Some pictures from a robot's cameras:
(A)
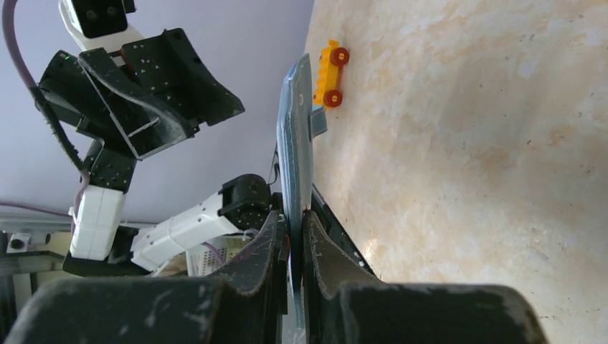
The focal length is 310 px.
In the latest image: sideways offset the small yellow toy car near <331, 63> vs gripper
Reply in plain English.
Something like 4.8 cm right.

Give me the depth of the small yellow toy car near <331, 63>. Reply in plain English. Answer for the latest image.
48.4 cm.

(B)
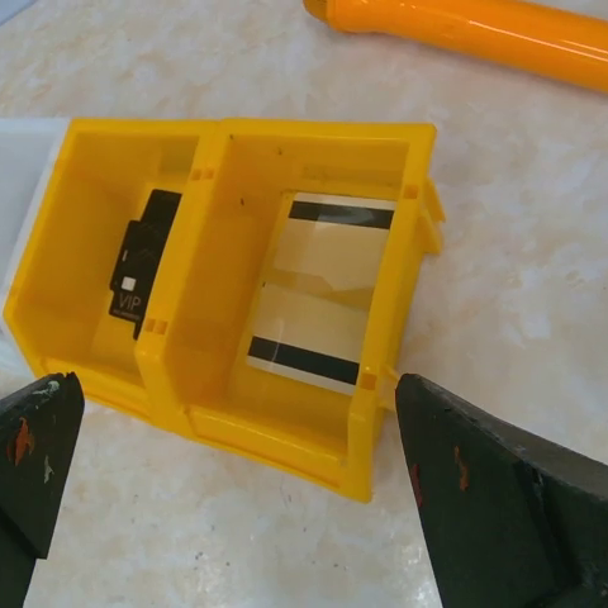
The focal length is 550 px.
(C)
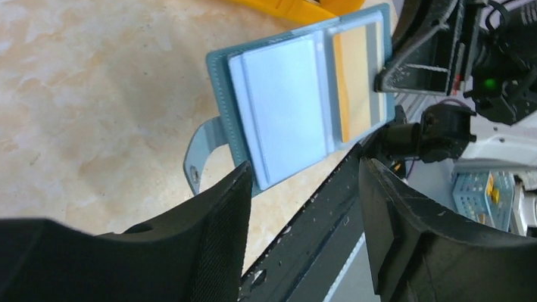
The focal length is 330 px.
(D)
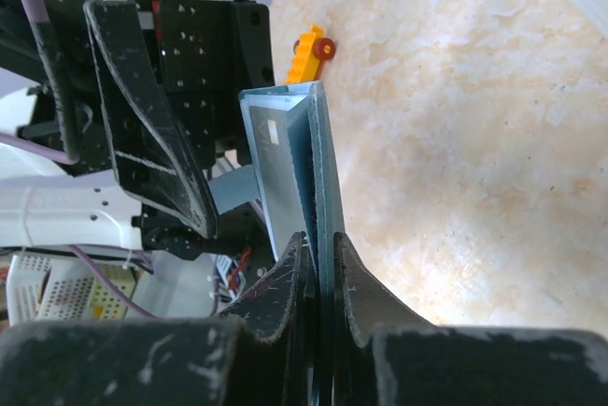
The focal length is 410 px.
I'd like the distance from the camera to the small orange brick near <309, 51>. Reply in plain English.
The small orange brick near <309, 51> sits about 50.3 cm away.

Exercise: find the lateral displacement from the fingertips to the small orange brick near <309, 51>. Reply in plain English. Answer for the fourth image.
It's 2.6 cm left.

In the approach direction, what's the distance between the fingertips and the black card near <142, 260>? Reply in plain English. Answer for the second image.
About 20.4 cm.

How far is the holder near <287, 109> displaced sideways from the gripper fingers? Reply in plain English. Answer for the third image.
Approximately 1.5 cm left.

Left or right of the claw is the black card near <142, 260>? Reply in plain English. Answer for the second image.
Left, as far as I can tell.

